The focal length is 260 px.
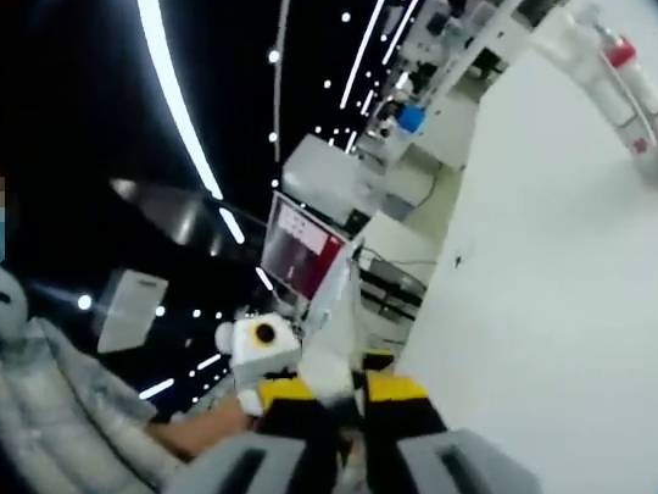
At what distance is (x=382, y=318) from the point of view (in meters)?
1.813

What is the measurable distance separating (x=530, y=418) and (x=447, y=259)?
40.7cm

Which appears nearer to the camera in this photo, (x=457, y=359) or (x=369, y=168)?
(x=457, y=359)

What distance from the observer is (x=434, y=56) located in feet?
12.654

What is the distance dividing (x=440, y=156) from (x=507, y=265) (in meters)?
2.883

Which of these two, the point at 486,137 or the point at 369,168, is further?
the point at 369,168

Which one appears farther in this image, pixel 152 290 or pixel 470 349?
pixel 152 290

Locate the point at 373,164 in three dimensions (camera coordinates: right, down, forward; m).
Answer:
(0.707, -1.362, 3.981)

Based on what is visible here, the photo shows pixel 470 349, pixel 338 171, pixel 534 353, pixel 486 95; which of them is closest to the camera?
pixel 534 353

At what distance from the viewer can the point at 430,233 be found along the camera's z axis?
2.836 meters

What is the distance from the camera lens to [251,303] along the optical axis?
5091mm

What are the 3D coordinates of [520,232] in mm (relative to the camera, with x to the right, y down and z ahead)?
(288, -26, 307)

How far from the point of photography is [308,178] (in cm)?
472.9

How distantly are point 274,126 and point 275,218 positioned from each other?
3680mm

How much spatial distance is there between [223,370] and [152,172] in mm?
4723

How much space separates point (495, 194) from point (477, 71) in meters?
3.093

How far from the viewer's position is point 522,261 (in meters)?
0.278

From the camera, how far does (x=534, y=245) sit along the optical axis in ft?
0.866

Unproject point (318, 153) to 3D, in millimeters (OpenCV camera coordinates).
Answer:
(-229, -1872, 4861)

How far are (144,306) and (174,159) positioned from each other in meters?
1.671

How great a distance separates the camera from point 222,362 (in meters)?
5.070

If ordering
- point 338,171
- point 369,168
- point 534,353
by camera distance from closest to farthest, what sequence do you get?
point 534,353, point 369,168, point 338,171

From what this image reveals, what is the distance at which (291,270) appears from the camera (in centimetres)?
80.7
